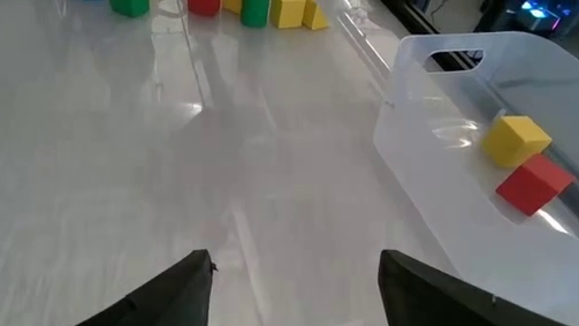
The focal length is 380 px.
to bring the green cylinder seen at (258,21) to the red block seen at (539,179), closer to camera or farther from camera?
Closer.
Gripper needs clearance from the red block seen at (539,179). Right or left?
Left.
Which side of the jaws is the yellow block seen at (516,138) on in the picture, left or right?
Right.
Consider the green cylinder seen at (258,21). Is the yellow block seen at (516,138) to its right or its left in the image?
Right.
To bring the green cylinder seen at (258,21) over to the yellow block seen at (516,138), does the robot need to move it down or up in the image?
Down.
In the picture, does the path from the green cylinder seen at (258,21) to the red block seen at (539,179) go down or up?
Down.
